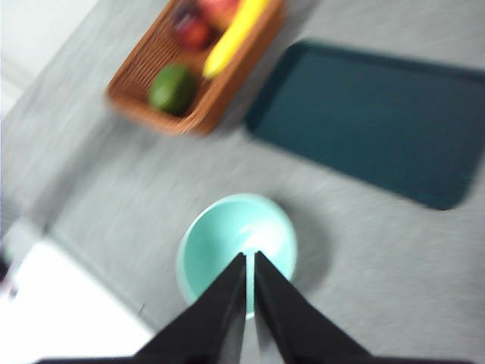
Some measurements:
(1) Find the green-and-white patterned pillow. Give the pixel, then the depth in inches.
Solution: green-and-white patterned pillow not visible
